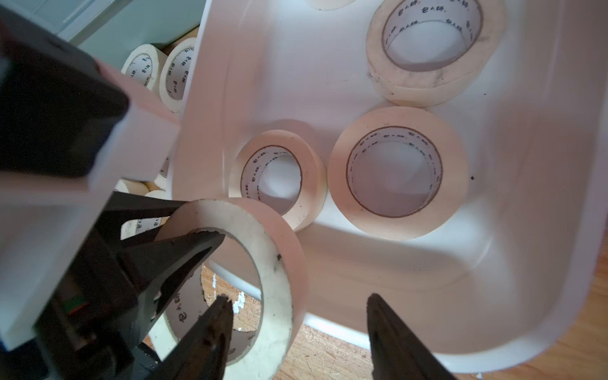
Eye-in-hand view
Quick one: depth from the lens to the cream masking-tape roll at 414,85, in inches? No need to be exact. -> roughly 7 inches
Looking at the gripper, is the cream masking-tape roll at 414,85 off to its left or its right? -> right
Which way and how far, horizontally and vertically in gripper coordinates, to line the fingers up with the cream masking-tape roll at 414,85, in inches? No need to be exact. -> 4 inches to the right / 3 inches up
